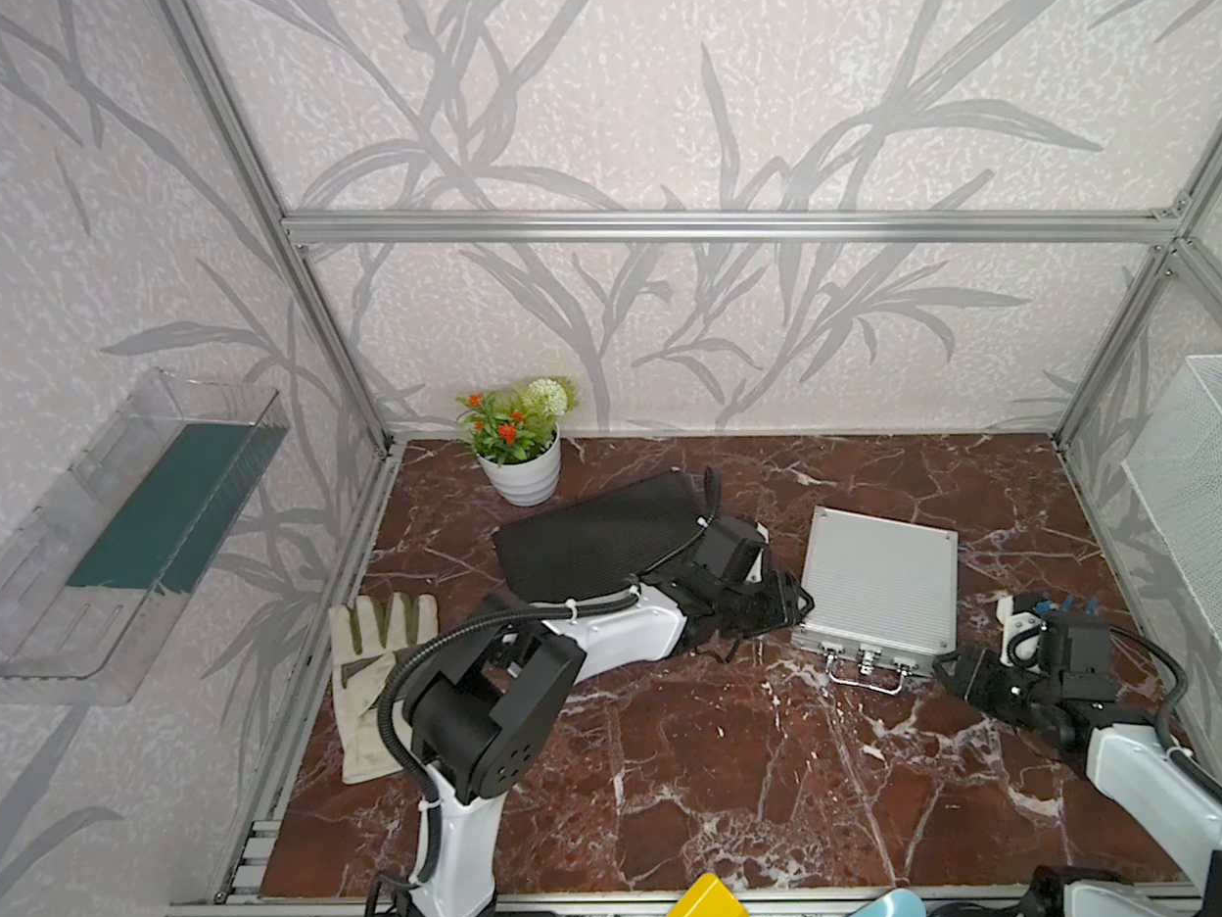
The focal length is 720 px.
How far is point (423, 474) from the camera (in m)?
1.181
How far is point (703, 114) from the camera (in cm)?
87.3
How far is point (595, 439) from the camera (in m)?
1.243
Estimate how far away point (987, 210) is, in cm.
96.8
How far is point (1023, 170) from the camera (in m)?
0.928
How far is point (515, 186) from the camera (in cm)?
93.9
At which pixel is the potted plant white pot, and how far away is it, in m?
(514, 431), 1.029 m
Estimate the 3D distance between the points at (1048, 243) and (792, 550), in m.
0.563
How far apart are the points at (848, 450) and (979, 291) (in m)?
0.314
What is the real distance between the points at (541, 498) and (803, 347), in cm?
47.6
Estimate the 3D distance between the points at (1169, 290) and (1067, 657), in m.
0.627
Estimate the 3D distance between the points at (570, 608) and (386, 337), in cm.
74.6
